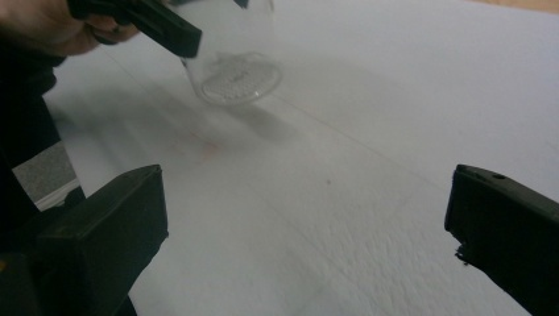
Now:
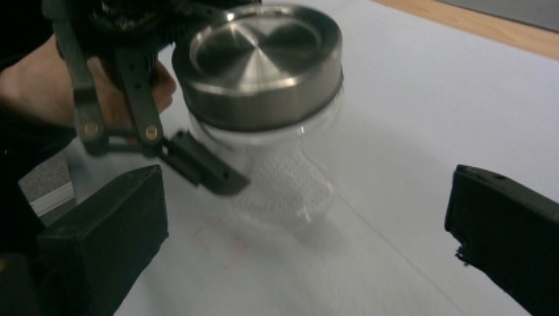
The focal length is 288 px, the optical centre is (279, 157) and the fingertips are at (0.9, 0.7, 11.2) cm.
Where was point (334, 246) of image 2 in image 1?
[289, 137]
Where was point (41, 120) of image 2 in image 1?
[30, 41]
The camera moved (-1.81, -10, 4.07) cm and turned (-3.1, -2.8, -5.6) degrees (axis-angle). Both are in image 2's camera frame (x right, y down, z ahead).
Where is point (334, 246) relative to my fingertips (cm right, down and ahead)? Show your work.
In image 1: (289, 137)
Lens distortion: small
Corrected for the turn = (289, 137) rotated by (3.1, 2.8, 5.6) degrees = (306, 123)
Disparity in y = 123 - 246 = -123 px
Pixels from centre = 123 - 157 = -34 px
Depth = (focal length * move down - pixels from centre * move ahead) / disparity = (288 * (-10) - (-34) * 4.07) / (-123) = (-2880 - (-138.38)) / (-123) = -2741.62 / (-123) = 22.3 cm
Right of the camera = (x - centre x) * depth / focal length = (334 - 279) * 22.3 / 288 = 4.3 cm
Down from the camera = (y - centre y) * depth / focal length = (246 - 157) * 22.3 / 288 = 6.9 cm
Offset = (right, down, depth) - fingertips = (4.3, 6.9, 22.3) - (0.9, 0.7, 11.2) = (3.4, 6.2, 11.1) cm
Between the fingers? no
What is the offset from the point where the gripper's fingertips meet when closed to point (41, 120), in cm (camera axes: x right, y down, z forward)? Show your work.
In image 1: (30, 41)
Lens distortion: small
Corrected for the turn = (30, 41) rotated by (3.1, 2.8, 5.6) degrees = (61, 4)
Disparity in y = 4 - 120 = -116 px
Pixels from centre = 4 - 157 = -153 px
Depth = (focal length * move down - pixels from centre * move ahead) / disparity = (288 * (-10) - (-153) * 4.07) / (-116) = (-2880 - (-622.71)) / (-116) = -2257.29 / (-116) = 19.5 cm
Right of the camera: about -16.3 cm
Down from the camera: about -2.6 cm
Offset = (right, down, depth) - fingertips = (-16.3, -2.6, 19.5) - (0.9, 0.7, 11.2) = (-17.2, -3.3, 8.3) cm
Between the fingers? no
